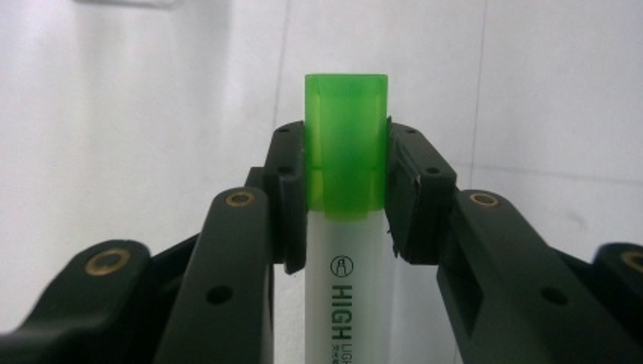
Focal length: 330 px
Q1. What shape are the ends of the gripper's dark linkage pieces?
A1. The ends of the dark linkage pieces are rounded.

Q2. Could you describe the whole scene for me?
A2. A dark two-jawed gripper reaches in from the bottom of the view, with its jaws on either side of a pen that has a green cap and a white body. Behind it is a pale, whitish surface crossed by thin lines. Part of another object is just visible at the top left edge.

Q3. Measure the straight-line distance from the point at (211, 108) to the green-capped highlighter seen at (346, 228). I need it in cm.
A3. 9.5 centimeters

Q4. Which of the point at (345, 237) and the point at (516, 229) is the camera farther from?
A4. the point at (345, 237)

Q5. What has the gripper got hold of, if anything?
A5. It has a highlighter pen with a green cap between its two jaws.

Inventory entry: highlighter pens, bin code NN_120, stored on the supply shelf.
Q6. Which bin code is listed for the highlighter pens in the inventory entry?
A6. The bin code listed is NN_120.

